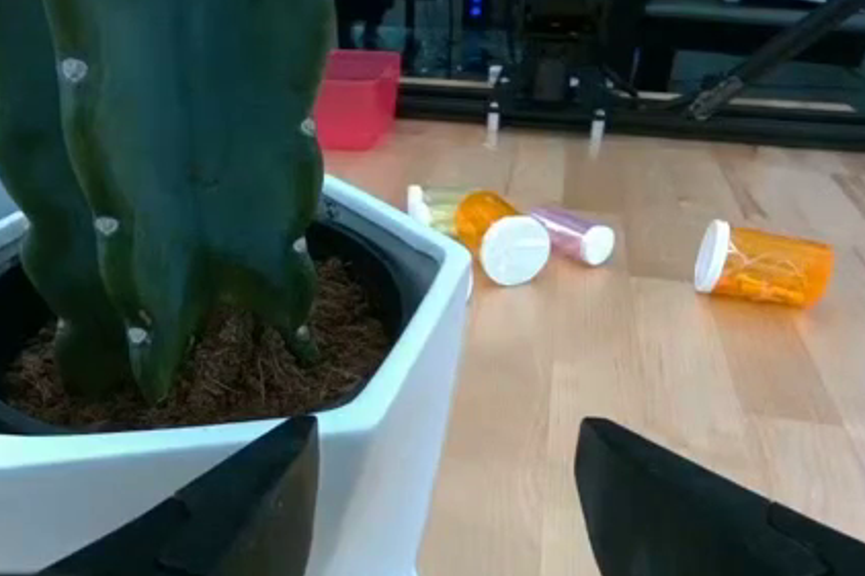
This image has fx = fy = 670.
**Question:** Placing cropped thumbnails of the white cap seen at [517, 242] and the small orange bottle seen at [759, 265] side by side in their original left-to-right order, which would be at the left end, the small orange bottle seen at [759, 265] or the white cap seen at [517, 242]?
**Answer:** the white cap

**Question:** Counting pixel columns from the left edge, does the small orange bottle seen at [759, 265] sit in a lower-numbered column than the white cap seen at [517, 242]?
**Answer:** no

